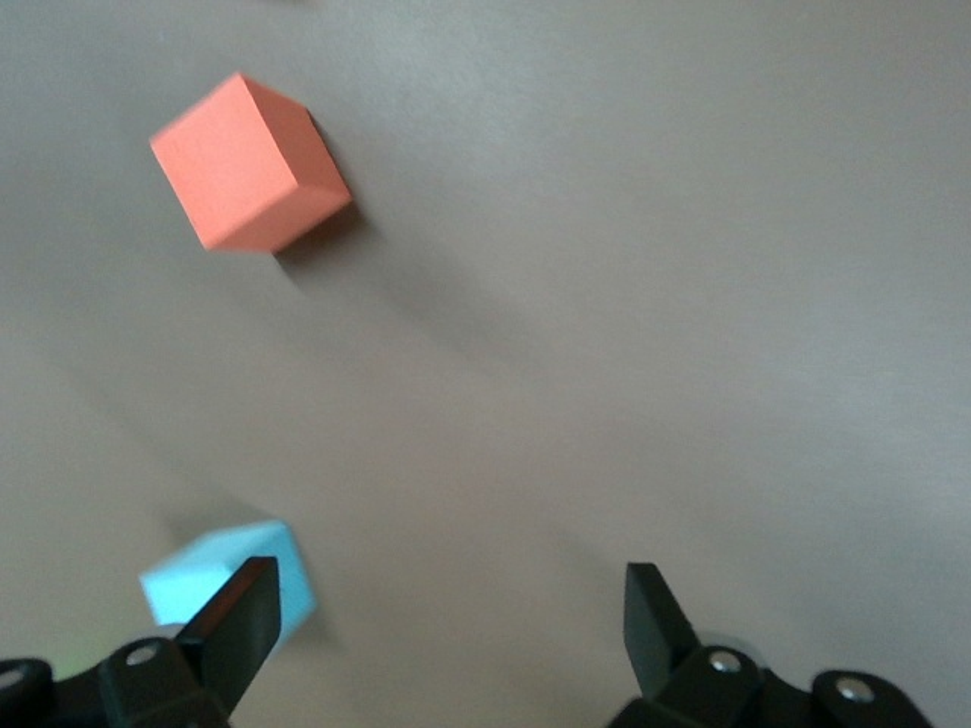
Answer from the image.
What lateral correction lines the TCP up with the orange block at (248,166), in m? Tell me briefly. -> Something like 0.106 m left.
Teleop check — nudging the hand 0.21 m forward, would it still be short of the orange block at (248,166)? Yes or no? -> No
